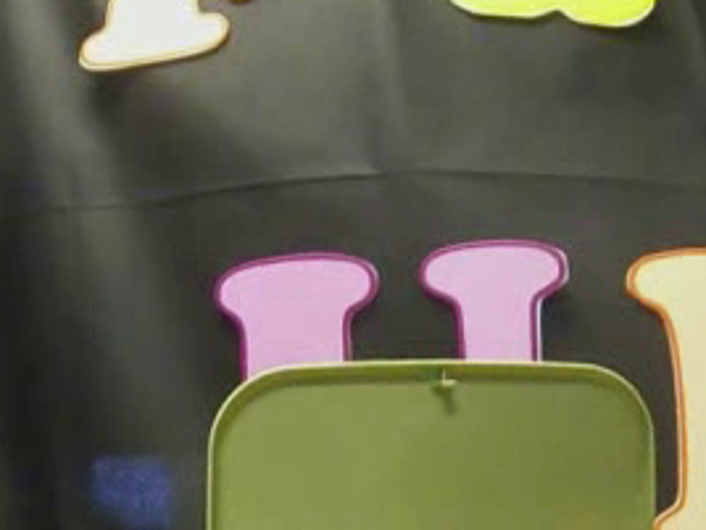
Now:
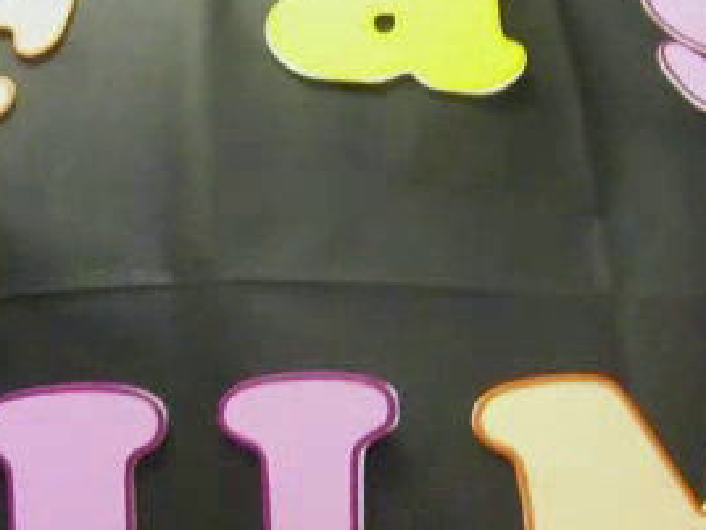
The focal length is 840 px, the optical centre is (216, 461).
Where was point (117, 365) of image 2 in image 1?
[333, 238]
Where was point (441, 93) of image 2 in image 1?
[585, 25]
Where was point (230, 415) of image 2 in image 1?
[430, 274]
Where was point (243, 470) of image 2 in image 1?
[442, 317]
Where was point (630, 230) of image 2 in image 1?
out of view
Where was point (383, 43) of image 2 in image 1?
out of view
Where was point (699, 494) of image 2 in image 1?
out of view
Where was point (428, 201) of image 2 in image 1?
[582, 111]
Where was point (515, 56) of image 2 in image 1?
out of view
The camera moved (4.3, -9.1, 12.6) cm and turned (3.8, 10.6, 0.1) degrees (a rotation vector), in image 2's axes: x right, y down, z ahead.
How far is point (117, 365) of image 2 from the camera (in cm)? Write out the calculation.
Same point in image 1: (333, 238)
Lens distortion: too large to triangulate
Estimated depth ≈ 61.0 cm
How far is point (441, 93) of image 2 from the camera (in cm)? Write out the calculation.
Same point in image 1: (585, 25)
Lens distortion: too large to triangulate
Estimated depth ≈ 62.0 cm
